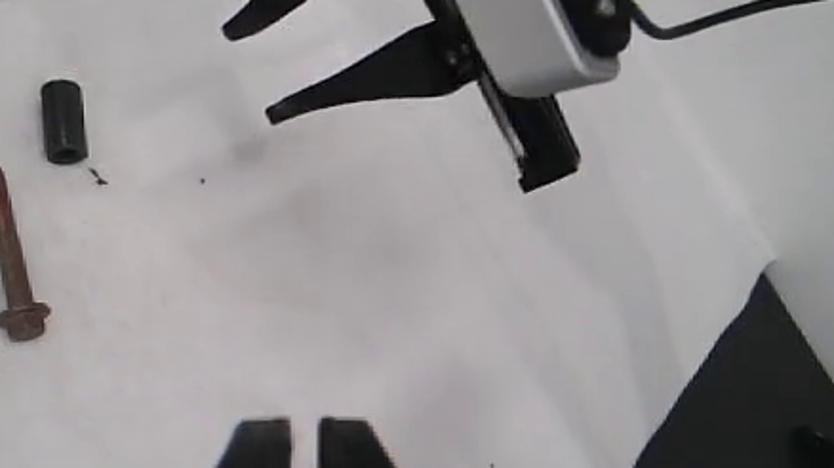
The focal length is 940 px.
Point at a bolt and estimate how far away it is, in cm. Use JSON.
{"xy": [21, 318], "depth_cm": 35.6}
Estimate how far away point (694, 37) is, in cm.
77.2
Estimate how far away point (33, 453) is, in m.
0.35
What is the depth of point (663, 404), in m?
0.62
